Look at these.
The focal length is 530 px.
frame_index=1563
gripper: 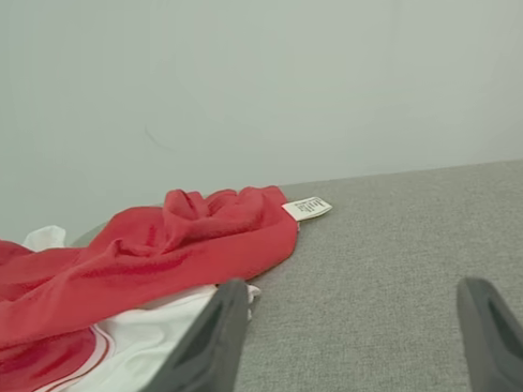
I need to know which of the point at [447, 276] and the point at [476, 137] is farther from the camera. the point at [476, 137]
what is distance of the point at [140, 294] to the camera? 30.2 centimeters
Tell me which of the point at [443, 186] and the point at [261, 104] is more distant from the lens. the point at [261, 104]
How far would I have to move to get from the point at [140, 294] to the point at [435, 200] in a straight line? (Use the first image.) 22.6 centimeters
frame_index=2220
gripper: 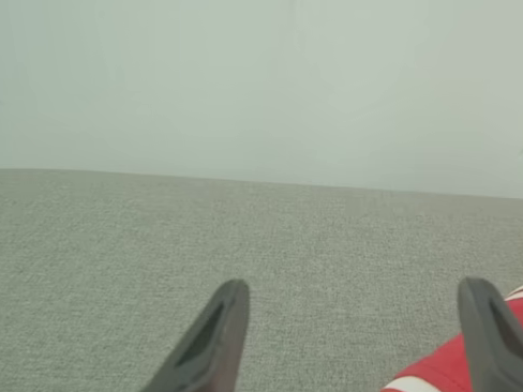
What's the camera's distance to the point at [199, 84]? 58.6 centimeters
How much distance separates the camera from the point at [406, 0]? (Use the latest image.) 53.1 centimeters
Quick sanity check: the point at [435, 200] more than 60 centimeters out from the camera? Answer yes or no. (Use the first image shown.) no
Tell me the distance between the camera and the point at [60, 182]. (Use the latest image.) 44.3 centimeters
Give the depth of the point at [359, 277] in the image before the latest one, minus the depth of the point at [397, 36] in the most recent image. -23.0 centimeters
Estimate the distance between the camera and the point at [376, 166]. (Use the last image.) 59.5 centimeters
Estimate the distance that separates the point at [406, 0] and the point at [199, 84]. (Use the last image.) 22.7 centimeters
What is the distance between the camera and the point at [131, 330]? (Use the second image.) 25.7 centimeters
